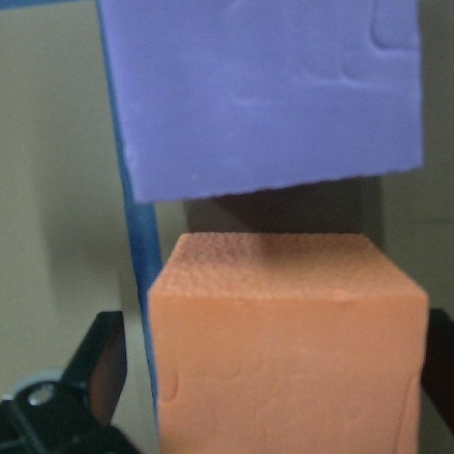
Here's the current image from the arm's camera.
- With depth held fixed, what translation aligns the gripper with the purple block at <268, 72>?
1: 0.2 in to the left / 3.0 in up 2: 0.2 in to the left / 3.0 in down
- 1: 0.2 in to the left / 3.0 in up
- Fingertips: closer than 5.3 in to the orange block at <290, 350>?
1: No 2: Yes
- 2: Yes
